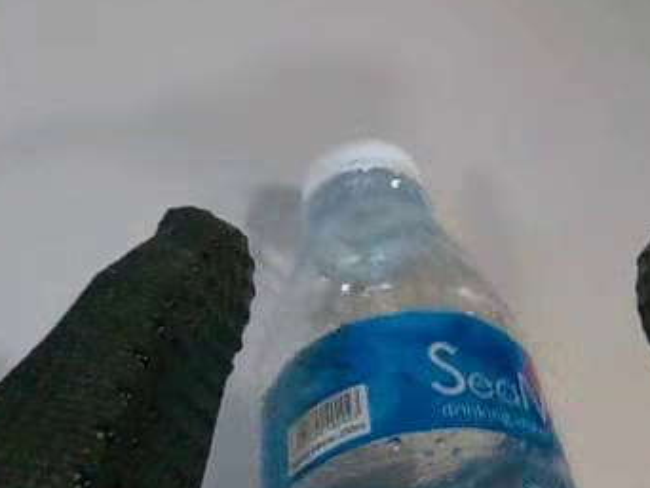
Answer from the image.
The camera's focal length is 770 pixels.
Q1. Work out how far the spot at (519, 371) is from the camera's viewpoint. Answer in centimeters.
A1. 13.4 cm from the camera.

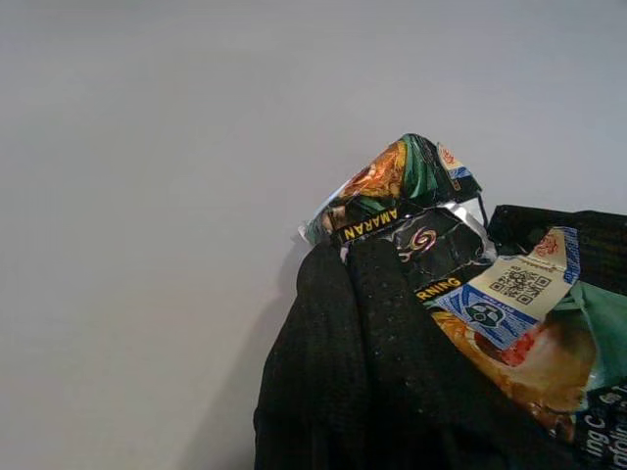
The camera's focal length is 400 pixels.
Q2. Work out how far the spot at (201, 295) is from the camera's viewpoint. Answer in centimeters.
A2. 12.6 cm from the camera.

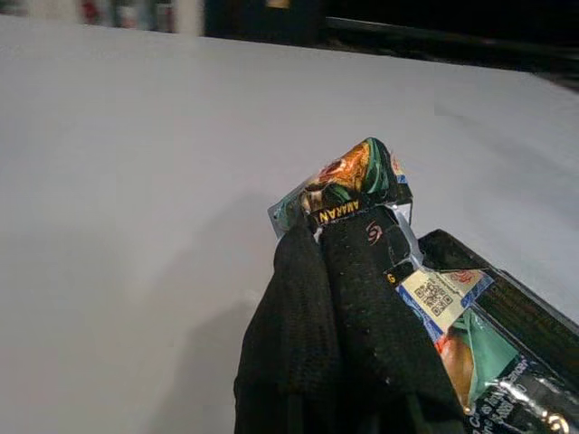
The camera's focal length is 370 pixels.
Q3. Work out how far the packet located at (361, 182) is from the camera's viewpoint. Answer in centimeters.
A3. 11.4 cm from the camera.

